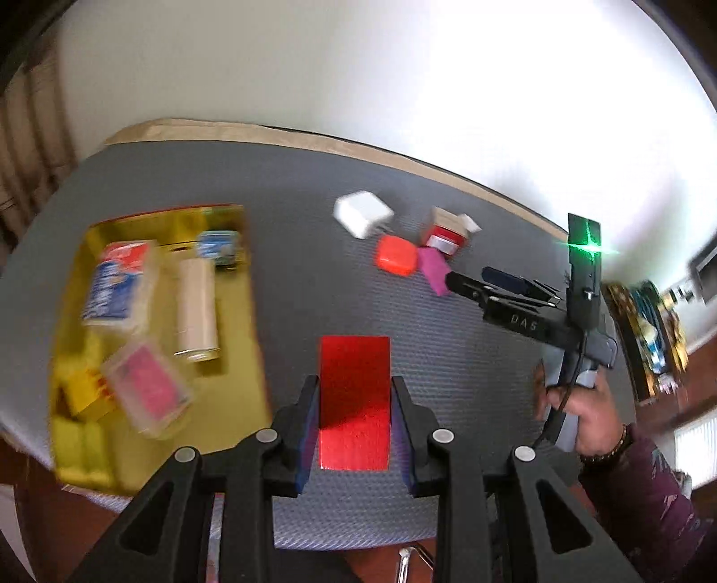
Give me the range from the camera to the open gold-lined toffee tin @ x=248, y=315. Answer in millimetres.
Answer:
230 mm or so.
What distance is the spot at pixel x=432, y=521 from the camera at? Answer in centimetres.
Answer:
About 17.6 cm.
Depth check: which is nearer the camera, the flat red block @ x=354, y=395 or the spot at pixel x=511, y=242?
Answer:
The flat red block @ x=354, y=395 is closer to the camera.
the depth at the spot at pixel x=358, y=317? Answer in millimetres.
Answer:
It's about 258 mm away.
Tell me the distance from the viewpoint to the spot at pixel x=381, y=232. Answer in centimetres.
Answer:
Estimated at 32.1 cm.
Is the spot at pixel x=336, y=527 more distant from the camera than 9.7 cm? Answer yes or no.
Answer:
yes
